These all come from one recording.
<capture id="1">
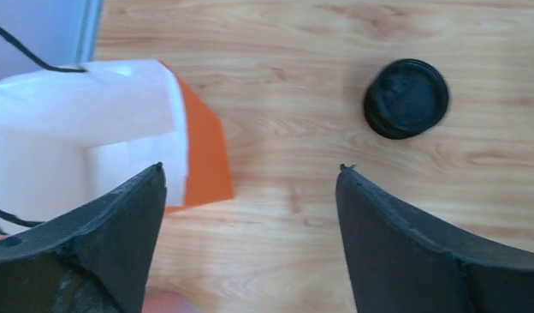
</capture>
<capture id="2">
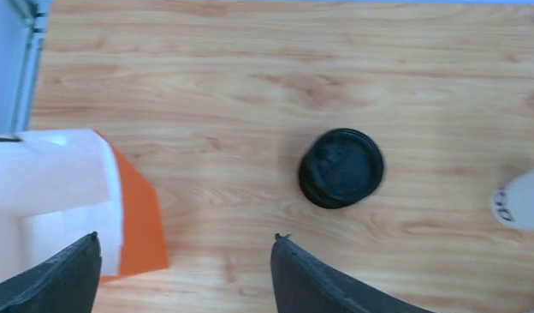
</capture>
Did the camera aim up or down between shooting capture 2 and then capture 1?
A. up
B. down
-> B
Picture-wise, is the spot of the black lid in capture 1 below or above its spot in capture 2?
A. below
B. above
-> B
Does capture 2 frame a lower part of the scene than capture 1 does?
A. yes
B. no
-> B
